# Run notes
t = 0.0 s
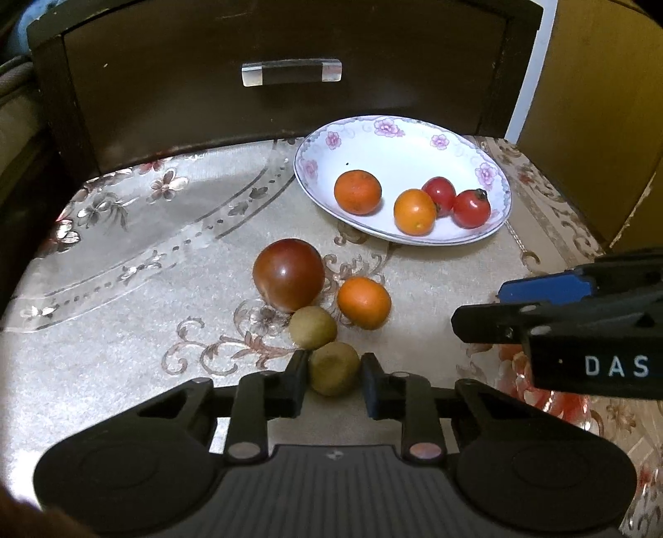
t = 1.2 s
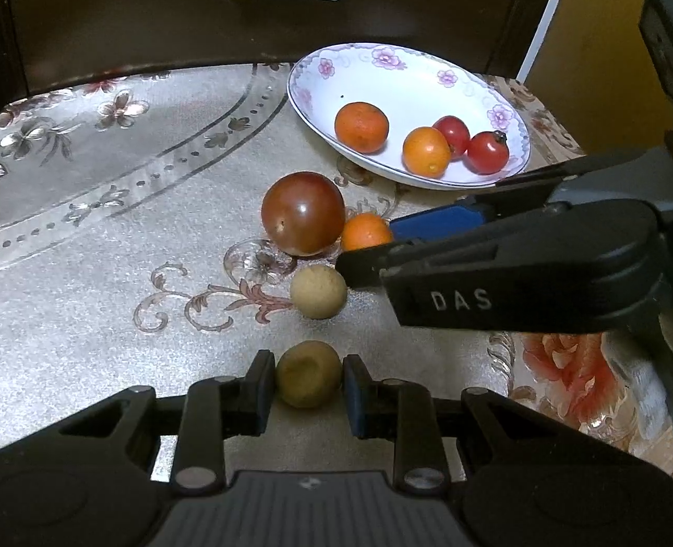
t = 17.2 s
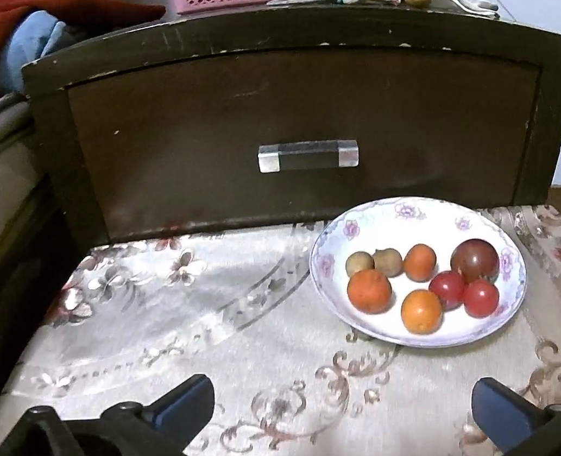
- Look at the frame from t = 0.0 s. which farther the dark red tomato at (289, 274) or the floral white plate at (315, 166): floral white plate
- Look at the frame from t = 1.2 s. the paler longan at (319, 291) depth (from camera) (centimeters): 17.4
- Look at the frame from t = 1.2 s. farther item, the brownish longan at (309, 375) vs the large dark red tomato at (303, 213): large dark red tomato
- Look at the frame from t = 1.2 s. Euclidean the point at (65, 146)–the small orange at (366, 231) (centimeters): 21.9
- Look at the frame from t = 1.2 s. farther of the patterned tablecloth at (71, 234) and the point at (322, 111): point at (322, 111)
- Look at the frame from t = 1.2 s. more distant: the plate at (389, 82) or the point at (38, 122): plate at (389, 82)
